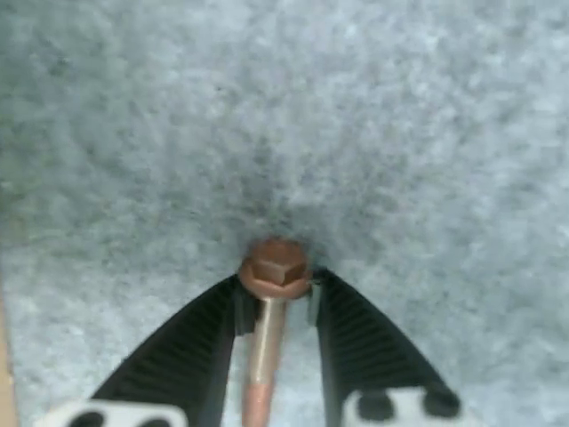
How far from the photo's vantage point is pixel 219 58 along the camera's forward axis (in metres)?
0.099

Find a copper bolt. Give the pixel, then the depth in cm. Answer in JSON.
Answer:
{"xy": [267, 334], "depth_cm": 11.9}

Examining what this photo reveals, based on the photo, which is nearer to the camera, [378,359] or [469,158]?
[378,359]

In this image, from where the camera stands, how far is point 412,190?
0.111m

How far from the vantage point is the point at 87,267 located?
0.124m

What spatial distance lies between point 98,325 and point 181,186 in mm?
58

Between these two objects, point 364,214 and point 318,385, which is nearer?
point 364,214

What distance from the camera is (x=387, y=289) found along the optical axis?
12.3 cm

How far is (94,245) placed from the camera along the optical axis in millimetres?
121

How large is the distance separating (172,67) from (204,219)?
0.041m

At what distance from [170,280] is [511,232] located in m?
0.102

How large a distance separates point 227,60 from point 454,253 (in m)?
0.083

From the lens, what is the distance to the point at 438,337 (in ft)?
0.423

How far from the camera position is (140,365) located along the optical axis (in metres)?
0.081

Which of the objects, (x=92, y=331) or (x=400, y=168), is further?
(x=92, y=331)

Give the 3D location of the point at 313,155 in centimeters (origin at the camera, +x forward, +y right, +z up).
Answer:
(10.8, 0.8, 1.6)

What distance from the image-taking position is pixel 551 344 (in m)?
0.129

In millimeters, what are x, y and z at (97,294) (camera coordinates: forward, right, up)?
(128, -59, -26)
